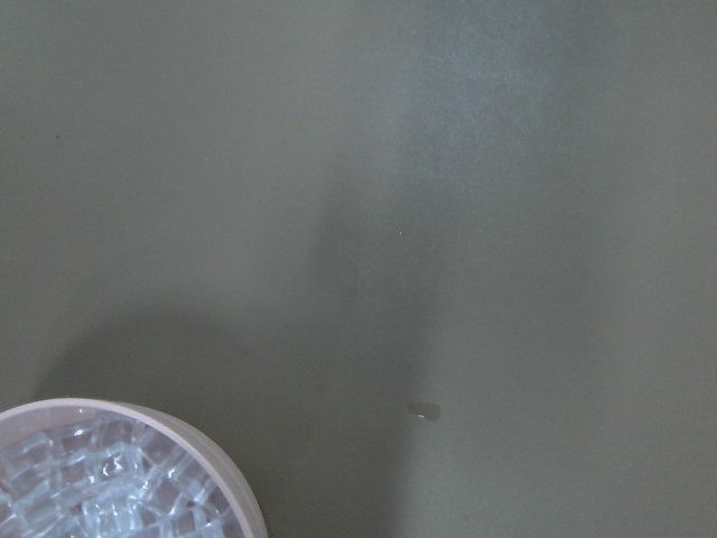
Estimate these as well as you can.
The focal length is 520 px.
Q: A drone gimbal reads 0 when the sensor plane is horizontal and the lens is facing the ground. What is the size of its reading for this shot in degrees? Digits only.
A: 9
